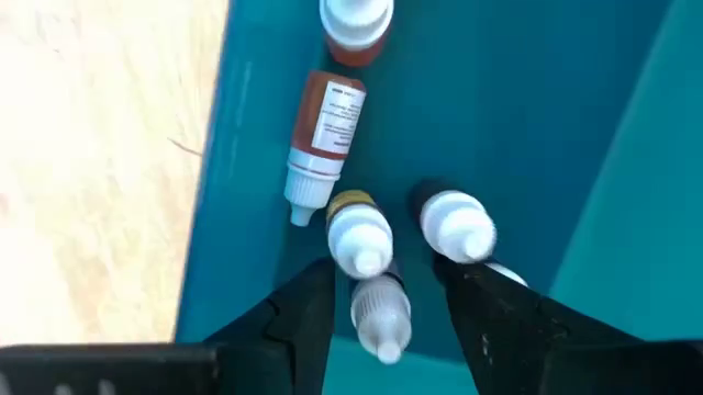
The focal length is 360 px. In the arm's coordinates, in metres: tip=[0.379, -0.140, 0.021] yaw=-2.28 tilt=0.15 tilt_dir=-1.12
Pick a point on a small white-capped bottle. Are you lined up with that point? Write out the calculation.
Small white-capped bottle: pixel (378, 316)
Going straight down, the gripper lands at: (387, 263)
Offset right in the image ≈ -0.006 m
Offset up in the image ≈ -0.005 m
Image right, in the arm's axes = (cos(yaw), sin(yaw)) = (cos(-2.28), sin(-2.28)) = (-0.651, -0.759)
Image up, in the arm's axes = (-sin(yaw), cos(yaw)) = (0.759, -0.651)
Move = offset right · image right + offset up · image up = -0.006 · (-0.651, -0.759) + (-0.005) · (0.759, -0.651) = (0.000, 0.008) m
New position = tip + move = (0.379, -0.140) + (0.000, 0.008) = (0.379, -0.132) m
Length of the move = √(0.000² + 0.008²) = 0.008 m
Lined up (within 0.02 m)? 0.008 < 0.02, so yes
